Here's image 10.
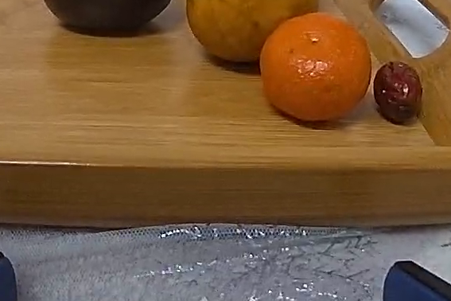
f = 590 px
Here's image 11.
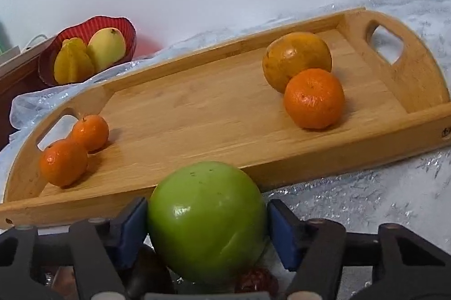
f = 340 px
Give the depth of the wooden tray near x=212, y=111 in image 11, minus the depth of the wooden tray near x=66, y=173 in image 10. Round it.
14 centimetres.

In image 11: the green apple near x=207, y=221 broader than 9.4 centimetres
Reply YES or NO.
NO.

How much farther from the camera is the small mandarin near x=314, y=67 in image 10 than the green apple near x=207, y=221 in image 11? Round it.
8 centimetres.

